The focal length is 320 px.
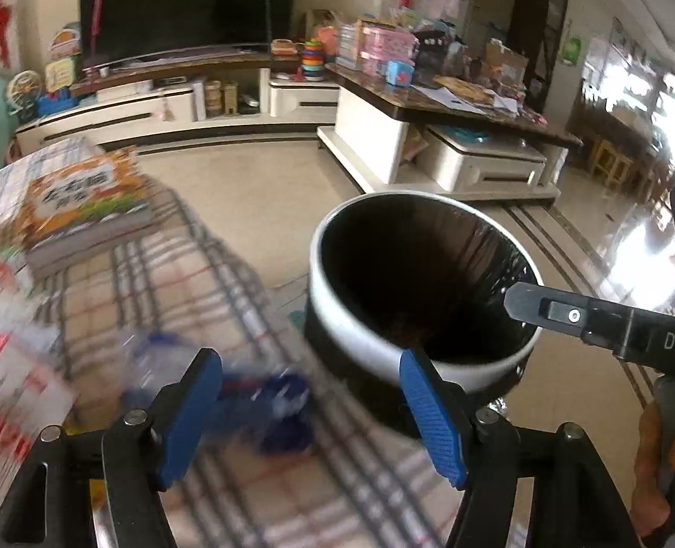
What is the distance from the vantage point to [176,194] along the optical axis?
1.034 ft

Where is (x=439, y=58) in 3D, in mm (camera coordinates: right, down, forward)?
(502, -1007, 1219)

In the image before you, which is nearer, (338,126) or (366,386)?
(366,386)

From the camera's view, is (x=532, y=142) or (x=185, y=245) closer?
(x=185, y=245)

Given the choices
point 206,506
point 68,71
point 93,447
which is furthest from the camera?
point 68,71

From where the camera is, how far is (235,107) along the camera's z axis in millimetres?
1492

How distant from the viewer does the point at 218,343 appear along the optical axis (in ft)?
0.60

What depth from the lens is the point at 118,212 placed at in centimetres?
24.3

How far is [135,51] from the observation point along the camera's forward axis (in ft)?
3.71

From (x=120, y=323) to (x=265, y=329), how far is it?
10.5 cm

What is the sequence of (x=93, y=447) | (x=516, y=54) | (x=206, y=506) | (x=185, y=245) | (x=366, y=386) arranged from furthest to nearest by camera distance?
(x=516, y=54)
(x=185, y=245)
(x=366, y=386)
(x=206, y=506)
(x=93, y=447)

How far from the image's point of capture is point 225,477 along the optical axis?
140 millimetres

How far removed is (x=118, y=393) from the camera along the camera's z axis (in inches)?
6.06

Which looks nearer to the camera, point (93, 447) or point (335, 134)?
point (93, 447)

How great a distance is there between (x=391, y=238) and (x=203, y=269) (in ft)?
0.61

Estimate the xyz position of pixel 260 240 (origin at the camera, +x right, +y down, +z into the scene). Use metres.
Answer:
(-0.249, -0.108, 1.029)

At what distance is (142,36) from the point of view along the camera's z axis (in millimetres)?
1081

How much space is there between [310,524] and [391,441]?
0.07 m

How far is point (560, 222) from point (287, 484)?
6.106 feet

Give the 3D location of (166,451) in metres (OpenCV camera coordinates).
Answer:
(-0.040, 0.043, 0.060)

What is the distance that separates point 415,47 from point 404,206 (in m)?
1.12

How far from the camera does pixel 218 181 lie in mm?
1254

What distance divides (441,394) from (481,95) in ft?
4.57
